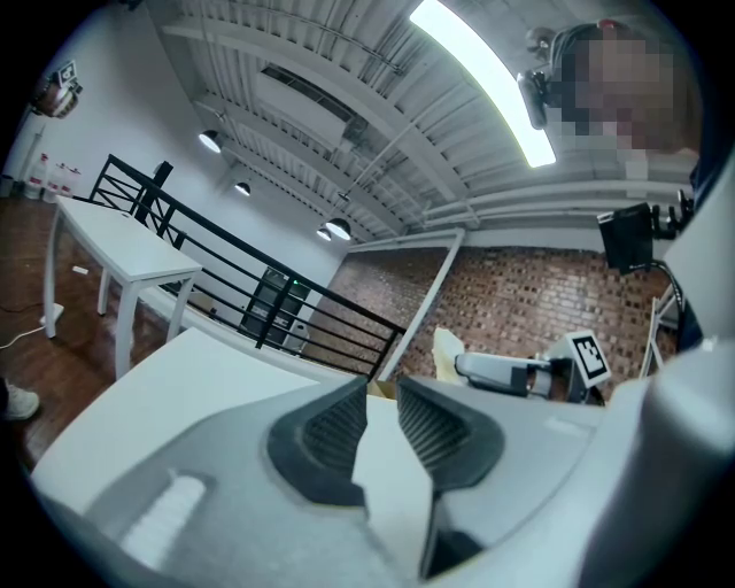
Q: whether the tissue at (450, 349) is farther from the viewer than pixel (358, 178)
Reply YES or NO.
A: NO
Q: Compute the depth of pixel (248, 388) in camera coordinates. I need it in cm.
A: About 34.0 cm
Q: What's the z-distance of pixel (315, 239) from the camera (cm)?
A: About 494.8 cm
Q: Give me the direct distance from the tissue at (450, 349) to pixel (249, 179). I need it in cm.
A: About 612.5 cm
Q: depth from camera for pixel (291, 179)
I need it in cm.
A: About 372.5 cm
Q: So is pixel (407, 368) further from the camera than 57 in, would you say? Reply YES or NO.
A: YES
